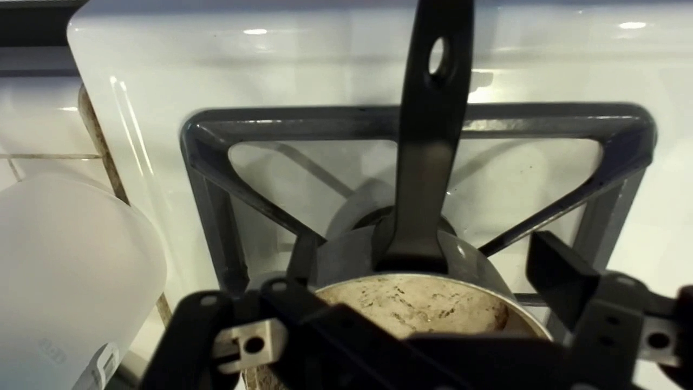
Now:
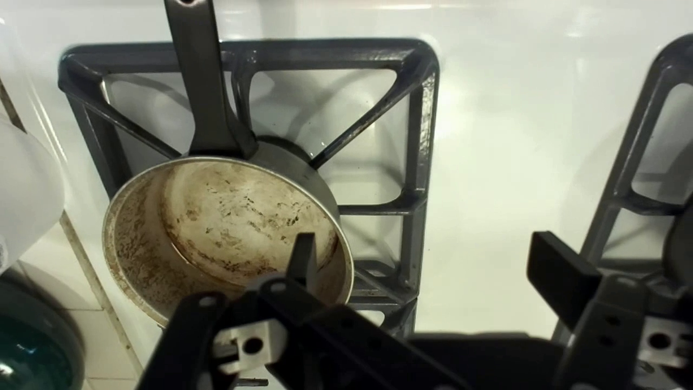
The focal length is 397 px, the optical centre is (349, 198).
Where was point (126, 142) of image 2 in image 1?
[240, 211]
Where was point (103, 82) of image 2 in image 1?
[229, 150]
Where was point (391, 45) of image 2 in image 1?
[602, 112]
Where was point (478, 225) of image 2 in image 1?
hidden
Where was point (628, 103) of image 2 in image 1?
out of view
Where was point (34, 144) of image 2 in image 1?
[139, 219]
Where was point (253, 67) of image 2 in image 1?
hidden
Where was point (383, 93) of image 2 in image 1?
[555, 158]
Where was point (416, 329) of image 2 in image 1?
out of view
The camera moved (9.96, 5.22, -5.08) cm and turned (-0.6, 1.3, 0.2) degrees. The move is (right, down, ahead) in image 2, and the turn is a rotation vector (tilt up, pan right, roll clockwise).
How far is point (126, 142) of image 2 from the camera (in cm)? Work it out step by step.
Match in image 1: (240, 211)
Lens distortion: small
Without the rotation = (240, 211) rotated by (0.6, -1.3, -0.2) degrees = (230, 207)
Parallax in x = 230 - 126 = 104 px
Pixels from centre = 230 - 349 = -119 px
Depth = (focal length * move right - pixels from centre * move ahead) / parallax = (397 * 9.96 - (-119) * (-5.08)) / 104 = (3954.12 - 604.52) / 104 = 3349.6 / 104 = 32.2 cm
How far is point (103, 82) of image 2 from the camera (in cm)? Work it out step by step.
Match in image 1: (229, 150)
Lens distortion: small
Without the rotation = (229, 150) rotated by (0.6, -1.3, -0.2) degrees = (219, 146)
Parallax in x = 219 - 103 = 116 px
Pixels from centre = 219 - 349 = -130 px
Depth = (focal length * move right - pixels from centre * move ahead) / parallax = (397 * 9.96 - (-130) * (-5.08)) / 116 = (3954.12 - 660.4) / 116 = 3293.72 / 116 = 28.4 cm
